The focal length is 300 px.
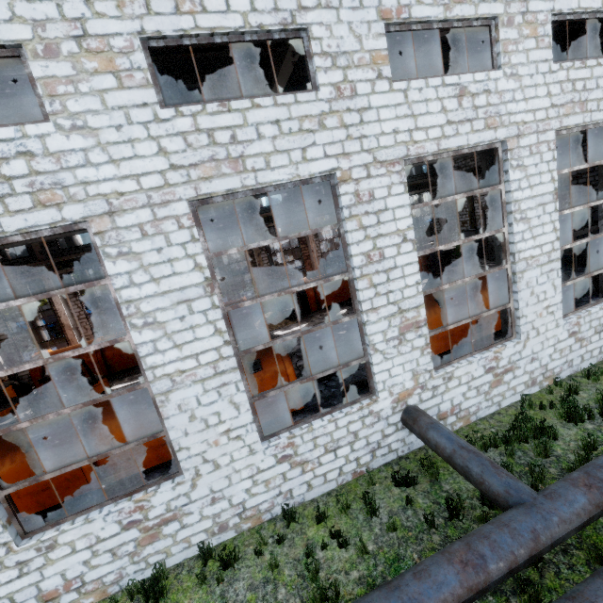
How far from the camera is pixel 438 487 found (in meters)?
6.56

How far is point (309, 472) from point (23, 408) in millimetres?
17584

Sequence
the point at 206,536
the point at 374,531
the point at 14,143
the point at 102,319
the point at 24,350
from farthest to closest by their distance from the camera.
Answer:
the point at 24,350, the point at 102,319, the point at 206,536, the point at 374,531, the point at 14,143

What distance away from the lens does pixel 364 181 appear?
20.5 feet

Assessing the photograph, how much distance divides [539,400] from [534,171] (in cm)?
614

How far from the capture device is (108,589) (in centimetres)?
592

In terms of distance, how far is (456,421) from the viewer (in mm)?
8008

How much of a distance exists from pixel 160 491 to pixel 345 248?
6.16 metres

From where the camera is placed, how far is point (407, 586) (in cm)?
389

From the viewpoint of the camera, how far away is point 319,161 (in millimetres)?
5910

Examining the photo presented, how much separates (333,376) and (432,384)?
4321mm

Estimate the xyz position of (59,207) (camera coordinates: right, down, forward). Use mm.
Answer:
(-3839, -1489, 4789)

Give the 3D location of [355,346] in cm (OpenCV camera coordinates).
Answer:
(250, 206, 1389)

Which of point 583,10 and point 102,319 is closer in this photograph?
point 583,10

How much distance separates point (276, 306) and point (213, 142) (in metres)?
20.0

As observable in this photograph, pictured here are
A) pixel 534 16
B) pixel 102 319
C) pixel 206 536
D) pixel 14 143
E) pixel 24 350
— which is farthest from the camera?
pixel 24 350

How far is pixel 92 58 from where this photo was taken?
4.64 meters

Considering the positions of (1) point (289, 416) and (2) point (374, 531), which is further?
(1) point (289, 416)

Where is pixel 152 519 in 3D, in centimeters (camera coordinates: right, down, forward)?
(-296, 432, 597)

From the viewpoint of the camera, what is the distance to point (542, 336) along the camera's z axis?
8.50 metres

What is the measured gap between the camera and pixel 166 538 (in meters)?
6.11

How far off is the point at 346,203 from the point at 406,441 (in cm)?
596

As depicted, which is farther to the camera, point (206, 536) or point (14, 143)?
point (206, 536)
